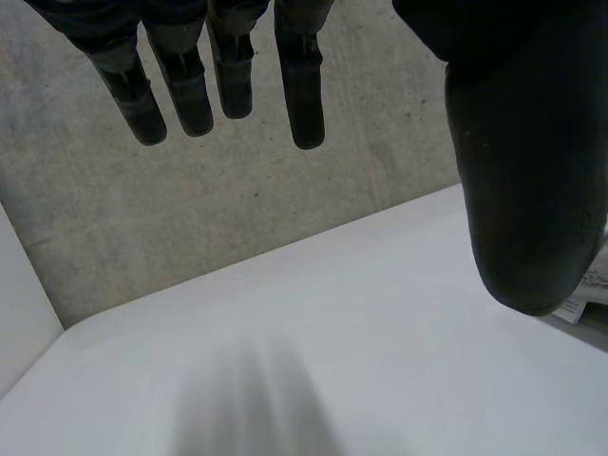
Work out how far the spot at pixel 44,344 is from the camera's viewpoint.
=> 0.504 meters
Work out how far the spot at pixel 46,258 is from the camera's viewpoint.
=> 0.568 meters
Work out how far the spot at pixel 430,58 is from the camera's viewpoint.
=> 0.667 meters
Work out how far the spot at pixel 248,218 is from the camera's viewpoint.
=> 0.633 meters
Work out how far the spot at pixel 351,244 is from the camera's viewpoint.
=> 0.534 meters
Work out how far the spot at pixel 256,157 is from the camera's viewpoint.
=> 0.621 meters
